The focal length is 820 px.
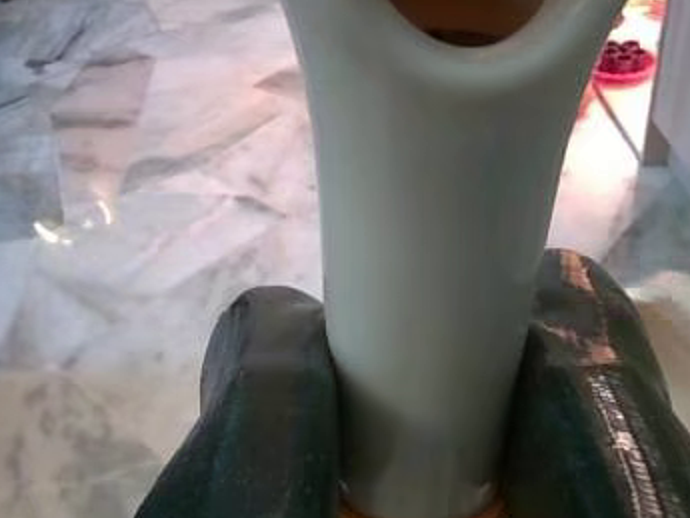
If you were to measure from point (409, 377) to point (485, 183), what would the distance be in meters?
0.020

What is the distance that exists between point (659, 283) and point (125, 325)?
0.916 metres

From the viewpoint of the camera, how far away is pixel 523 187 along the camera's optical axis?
0.072 meters

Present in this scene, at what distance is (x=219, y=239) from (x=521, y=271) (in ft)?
4.356

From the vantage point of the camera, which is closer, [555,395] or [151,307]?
[555,395]

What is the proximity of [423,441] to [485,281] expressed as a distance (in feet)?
0.059

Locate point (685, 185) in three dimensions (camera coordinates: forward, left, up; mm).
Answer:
(1321, -553, 120)

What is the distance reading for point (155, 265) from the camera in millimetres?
1344

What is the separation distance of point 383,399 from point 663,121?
4.482ft

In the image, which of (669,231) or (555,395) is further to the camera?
(669,231)

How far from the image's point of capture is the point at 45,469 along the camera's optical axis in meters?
1.032

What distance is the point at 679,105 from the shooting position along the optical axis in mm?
1252

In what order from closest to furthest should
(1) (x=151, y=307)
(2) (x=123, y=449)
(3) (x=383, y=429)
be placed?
(3) (x=383, y=429), (2) (x=123, y=449), (1) (x=151, y=307)

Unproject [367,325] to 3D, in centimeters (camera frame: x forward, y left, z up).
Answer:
(7.6, -0.2, -0.6)

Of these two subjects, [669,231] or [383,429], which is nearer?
[383,429]

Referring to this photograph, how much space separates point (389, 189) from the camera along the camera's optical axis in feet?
0.228

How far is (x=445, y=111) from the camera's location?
6.2 centimetres

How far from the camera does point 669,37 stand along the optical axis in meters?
1.259

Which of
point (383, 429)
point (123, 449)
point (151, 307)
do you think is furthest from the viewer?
point (151, 307)

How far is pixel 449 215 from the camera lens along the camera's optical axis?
6.9 centimetres

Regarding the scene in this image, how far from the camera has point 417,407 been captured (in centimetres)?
7.7

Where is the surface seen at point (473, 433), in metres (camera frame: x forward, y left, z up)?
(0.084, -0.013, -0.018)

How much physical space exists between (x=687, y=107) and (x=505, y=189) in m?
1.271
